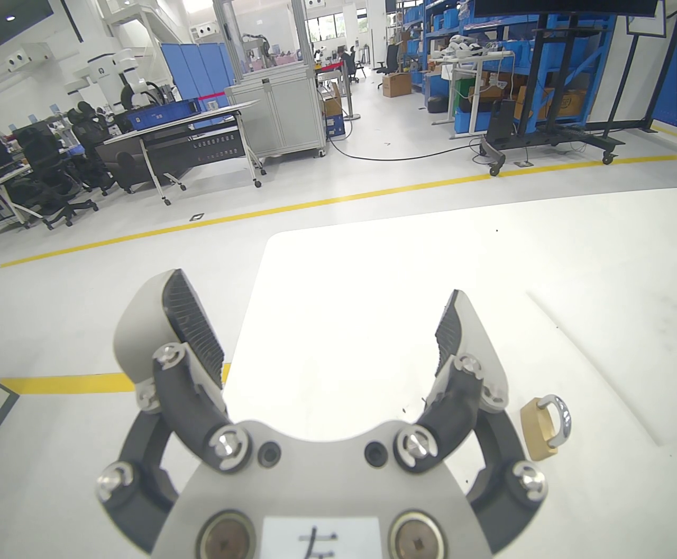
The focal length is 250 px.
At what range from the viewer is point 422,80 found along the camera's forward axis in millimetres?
4879

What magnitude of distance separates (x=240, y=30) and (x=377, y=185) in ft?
7.348

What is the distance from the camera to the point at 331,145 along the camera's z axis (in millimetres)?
3298

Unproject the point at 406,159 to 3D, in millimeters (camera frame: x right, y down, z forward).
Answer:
(810, -1245, 2598)

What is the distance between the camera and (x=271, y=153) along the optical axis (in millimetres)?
2936

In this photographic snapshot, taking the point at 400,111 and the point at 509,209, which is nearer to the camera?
the point at 509,209

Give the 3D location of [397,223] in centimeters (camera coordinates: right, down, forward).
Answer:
(12.7, -10.3, 46.4)

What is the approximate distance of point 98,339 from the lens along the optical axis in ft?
4.703

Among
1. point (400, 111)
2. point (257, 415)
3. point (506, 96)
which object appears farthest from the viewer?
point (400, 111)

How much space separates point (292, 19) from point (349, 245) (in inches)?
129.60

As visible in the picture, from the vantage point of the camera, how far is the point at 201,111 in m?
2.339

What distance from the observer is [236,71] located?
255.7 centimetres

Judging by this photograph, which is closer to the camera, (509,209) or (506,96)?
(509,209)

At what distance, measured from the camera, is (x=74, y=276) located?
1977 mm

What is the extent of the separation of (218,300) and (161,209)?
72.22 inches

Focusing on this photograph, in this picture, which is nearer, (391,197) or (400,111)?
(391,197)

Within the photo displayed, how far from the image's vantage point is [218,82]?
5.203 metres

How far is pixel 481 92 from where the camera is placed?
2.580 metres

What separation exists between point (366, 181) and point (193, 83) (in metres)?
5.147

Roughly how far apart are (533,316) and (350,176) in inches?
96.19

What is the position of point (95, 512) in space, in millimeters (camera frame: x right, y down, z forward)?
(-860, 859, 814)

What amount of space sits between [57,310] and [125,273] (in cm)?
50.5

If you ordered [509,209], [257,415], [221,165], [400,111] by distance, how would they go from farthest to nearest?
[400,111]
[221,165]
[509,209]
[257,415]
